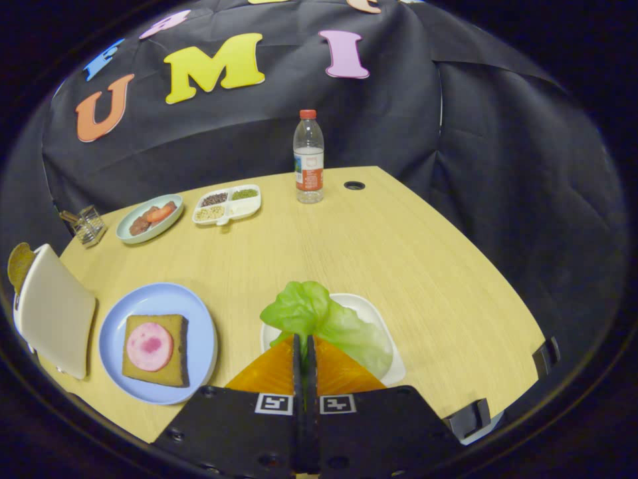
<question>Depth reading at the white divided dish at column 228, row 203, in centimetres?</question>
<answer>roughly 46.8 cm</answer>
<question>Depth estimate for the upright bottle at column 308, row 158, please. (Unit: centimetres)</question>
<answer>roughly 40.6 cm</answer>
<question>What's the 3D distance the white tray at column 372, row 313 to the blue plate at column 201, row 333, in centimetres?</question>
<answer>roughly 21.2 cm</answer>
